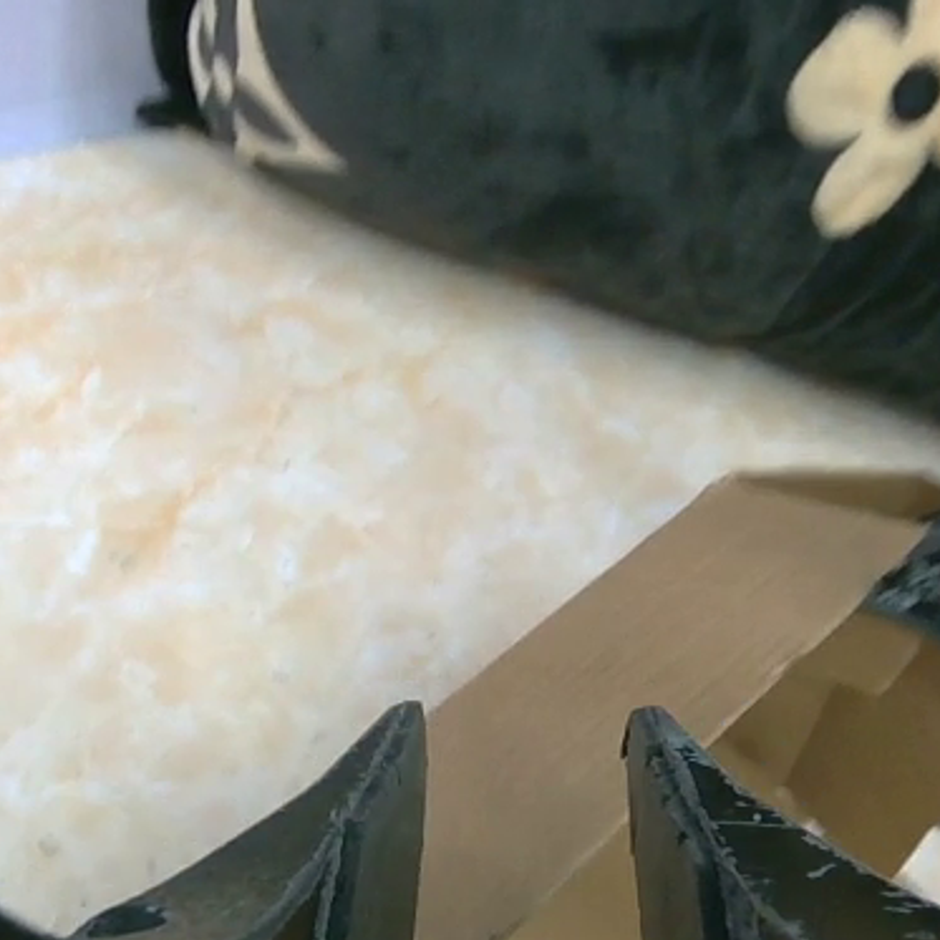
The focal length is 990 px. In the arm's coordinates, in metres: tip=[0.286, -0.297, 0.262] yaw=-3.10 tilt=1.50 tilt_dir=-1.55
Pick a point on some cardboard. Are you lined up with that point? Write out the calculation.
Cardboard: at (863, 729)
Where the gripper would land if lowered straight down: (480, 855)
Offset right in the picture ~ 0.150 m
Offset up in the picture ~ 0.097 m
Picture right, in the arm's axes = (cos(yaw), sin(yaw)) = (cos(-3.10), sin(-3.10)) = (-0.999, -0.042)
Picture up, in the arm's axes = (-sin(yaw), cos(yaw)) = (0.042, -0.999)
Move = offset right * picture right + offset up * picture up = 0.150 * (-0.999, -0.042) + 0.097 * (0.042, -0.999) = (-0.146, -0.103) m
Goal = tip + move = (0.286, -0.297) + (-0.146, -0.103) = (0.140, -0.400) m
Distance to move = sqrt((-0.146)**2 + (-0.103)**2) = 0.179 m
Lined up (within 0.02 m)? 0.179 >= 0.02, so no
